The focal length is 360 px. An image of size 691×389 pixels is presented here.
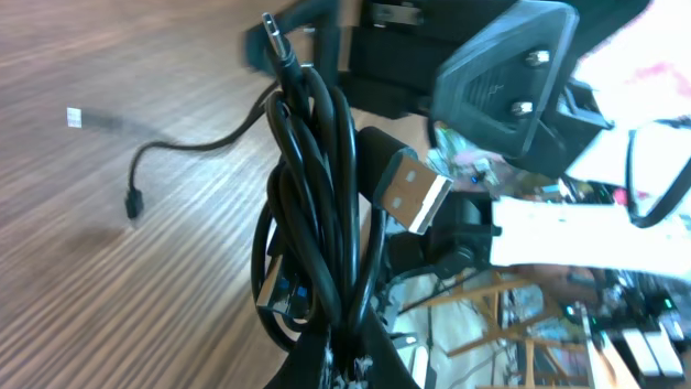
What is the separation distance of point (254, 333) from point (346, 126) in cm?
27.9

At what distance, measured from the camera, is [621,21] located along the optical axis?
0.214 metres

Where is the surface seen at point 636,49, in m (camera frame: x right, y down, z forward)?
(1.466, -0.732, 1.772)

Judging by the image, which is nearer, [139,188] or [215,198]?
[139,188]

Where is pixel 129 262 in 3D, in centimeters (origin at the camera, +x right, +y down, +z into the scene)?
(-16.3, 5.2, 26.8)

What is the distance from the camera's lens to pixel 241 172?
1.222 feet

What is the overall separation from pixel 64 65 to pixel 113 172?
0.092 metres

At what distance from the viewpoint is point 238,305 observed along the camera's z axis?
0.322m

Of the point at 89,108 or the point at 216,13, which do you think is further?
the point at 216,13

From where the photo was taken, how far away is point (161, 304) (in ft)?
0.902

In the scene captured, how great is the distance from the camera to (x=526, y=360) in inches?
90.89

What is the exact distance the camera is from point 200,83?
1.215ft

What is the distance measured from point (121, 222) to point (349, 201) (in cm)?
24.9

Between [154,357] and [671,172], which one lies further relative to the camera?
[671,172]

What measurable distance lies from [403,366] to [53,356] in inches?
10.17

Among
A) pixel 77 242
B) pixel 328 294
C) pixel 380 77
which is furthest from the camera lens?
pixel 77 242

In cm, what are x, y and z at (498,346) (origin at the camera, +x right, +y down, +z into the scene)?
(105.0, 103.9, 241.5)

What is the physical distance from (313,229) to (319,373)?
0.042m

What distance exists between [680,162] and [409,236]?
10.23 inches

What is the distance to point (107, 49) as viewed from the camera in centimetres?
30.8

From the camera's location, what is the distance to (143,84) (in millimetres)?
323

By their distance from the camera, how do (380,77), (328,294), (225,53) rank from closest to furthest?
(328,294)
(380,77)
(225,53)

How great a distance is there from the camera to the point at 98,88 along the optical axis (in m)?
0.292
